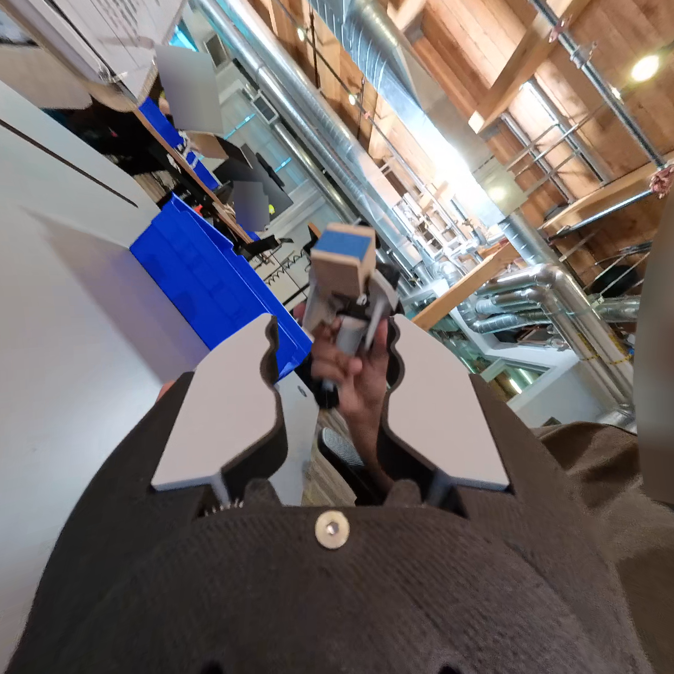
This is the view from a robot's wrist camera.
Which of the blue bin at (204,270) and the white table at (65,328) is at the greater distance from the camera?
Answer: blue bin
What's the straight distance from the white table at (65,328) over to the blue bin at (204,270)? (Unit: m) Just the number.
Answer: 0.20
Camera distance of pixel (380,134)? (Unit: m) Just the number.
Answer: 4.24
Any idea how far pixel (380,134) is from pixel (230,1)? (Unit: m) Just the number.
Answer: 3.24
I need to know which of pixel (513,280) and pixel (93,258) is farther from the camera.
Answer: pixel (513,280)
